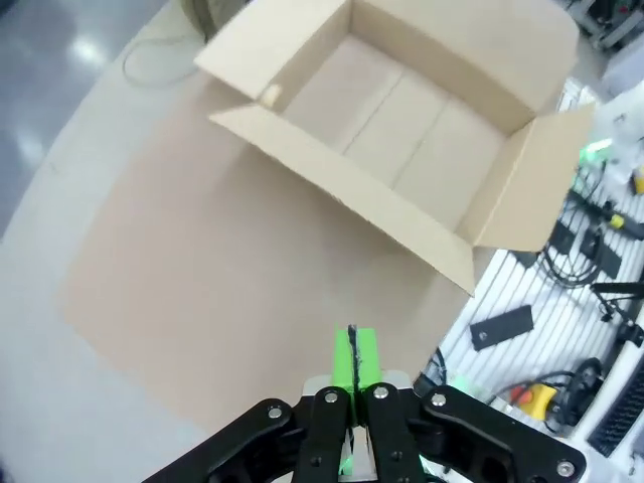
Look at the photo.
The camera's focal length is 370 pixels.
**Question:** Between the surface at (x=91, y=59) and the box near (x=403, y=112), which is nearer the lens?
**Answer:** the box near (x=403, y=112)

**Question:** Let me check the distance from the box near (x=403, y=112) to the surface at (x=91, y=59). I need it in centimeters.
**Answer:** about 182.2 centimeters

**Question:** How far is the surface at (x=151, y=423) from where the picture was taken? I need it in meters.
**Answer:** about 1.354 meters

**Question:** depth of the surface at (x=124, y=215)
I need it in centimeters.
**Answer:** about 55.1 centimeters

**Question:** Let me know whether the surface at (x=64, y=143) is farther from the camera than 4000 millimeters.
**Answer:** no

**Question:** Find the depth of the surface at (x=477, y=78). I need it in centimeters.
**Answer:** about 49.9 centimeters

